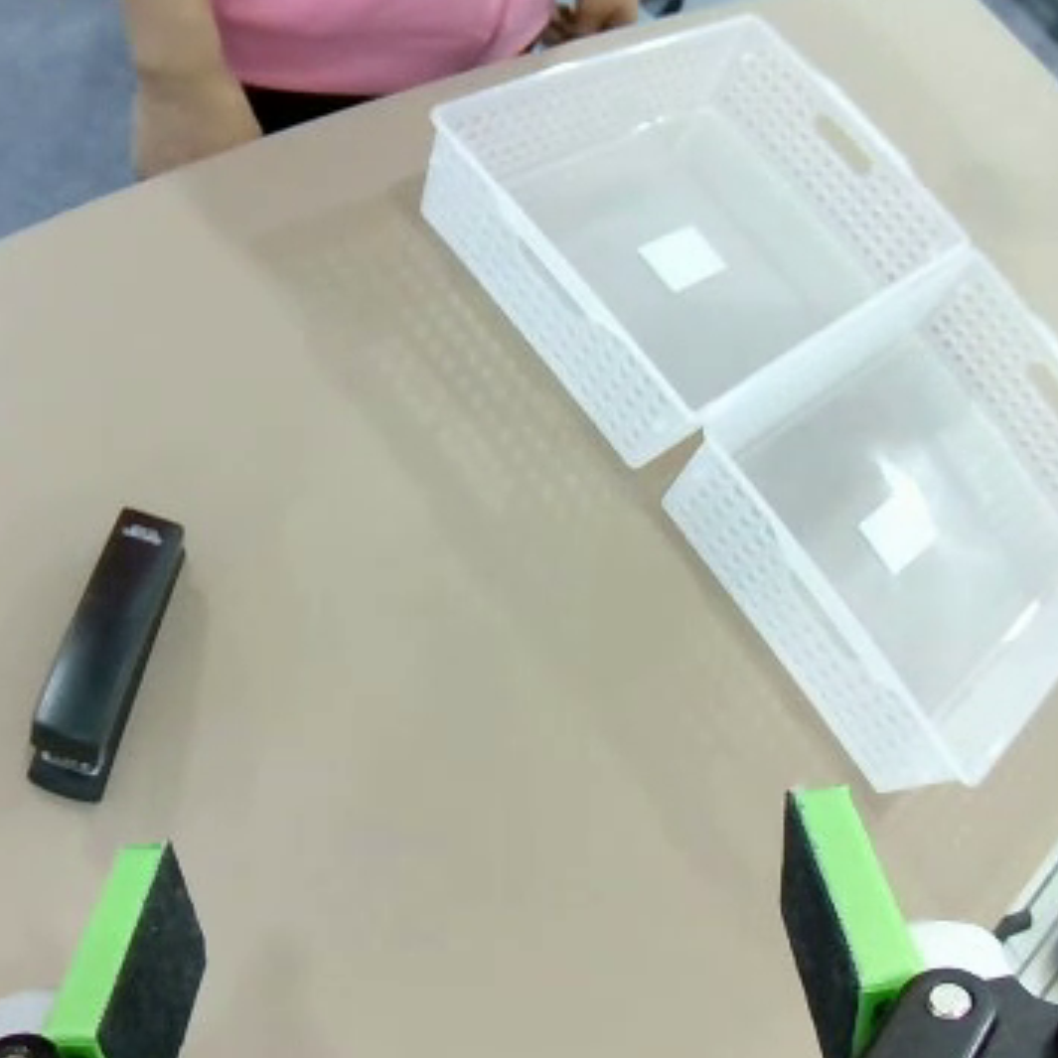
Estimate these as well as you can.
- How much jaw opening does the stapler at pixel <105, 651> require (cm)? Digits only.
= 3.4
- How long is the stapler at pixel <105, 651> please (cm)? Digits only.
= 11.9
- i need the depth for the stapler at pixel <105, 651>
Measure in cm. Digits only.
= 40.2
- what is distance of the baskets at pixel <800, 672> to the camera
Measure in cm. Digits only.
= 52.0
